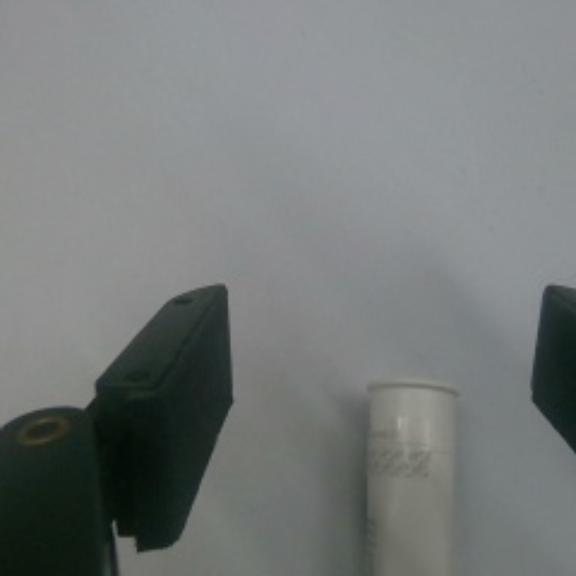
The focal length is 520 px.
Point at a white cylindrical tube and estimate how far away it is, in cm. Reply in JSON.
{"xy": [414, 414], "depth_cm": 13.6}
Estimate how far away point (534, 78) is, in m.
0.224
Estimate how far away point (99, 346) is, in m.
0.155
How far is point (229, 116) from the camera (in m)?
0.194
